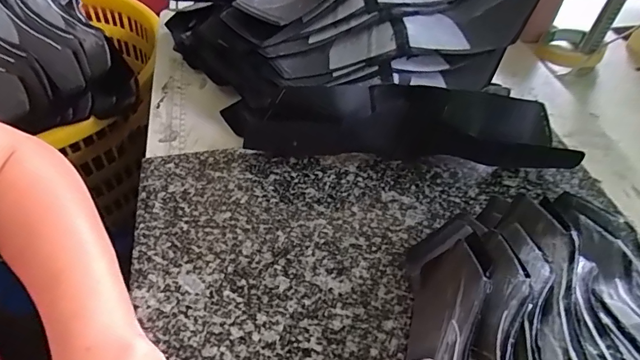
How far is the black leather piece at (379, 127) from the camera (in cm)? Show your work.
Edge pixels: (219, 113), (551, 132)
Physical size ≈ 33.5 cm
Size in pixels = √((551 − 219)² + (132 − 113)²) = 333 px
Focal length ≈ 420 px
Distance from the camera = focal length × physical size / size in pixels = 420 × 33.5 / 333 = 42.3 cm
